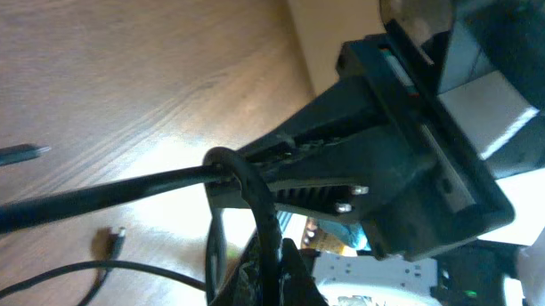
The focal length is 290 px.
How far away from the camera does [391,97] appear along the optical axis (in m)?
0.119

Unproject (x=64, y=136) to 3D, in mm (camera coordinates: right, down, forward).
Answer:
(-228, -18, 318)

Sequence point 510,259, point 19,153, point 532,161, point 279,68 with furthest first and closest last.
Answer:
point 279,68
point 510,259
point 19,153
point 532,161

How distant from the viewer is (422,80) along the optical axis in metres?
0.122

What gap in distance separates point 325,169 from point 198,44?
17.72 inches

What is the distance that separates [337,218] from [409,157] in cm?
5.5

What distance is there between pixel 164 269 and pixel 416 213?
1.273ft

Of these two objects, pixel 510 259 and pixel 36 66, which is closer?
pixel 36 66

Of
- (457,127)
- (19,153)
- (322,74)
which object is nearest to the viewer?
(457,127)

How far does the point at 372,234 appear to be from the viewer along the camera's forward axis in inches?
5.72

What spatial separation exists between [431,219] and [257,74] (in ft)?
1.872

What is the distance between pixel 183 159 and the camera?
1.501ft

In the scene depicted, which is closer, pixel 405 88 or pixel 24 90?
pixel 405 88

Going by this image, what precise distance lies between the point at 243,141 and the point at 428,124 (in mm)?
490

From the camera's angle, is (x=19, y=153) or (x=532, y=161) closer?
(x=532, y=161)

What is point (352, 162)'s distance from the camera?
0.364 feet

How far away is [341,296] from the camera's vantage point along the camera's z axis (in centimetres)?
48.1

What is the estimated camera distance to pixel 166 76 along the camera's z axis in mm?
436

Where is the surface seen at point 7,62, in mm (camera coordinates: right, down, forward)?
(-254, -87, 279)

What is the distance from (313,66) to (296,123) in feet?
2.628

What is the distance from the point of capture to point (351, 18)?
2.462ft

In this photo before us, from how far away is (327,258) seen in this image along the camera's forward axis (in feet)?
1.607

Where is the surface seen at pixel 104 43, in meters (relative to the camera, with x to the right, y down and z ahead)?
(-0.208, -0.136, 0.358)
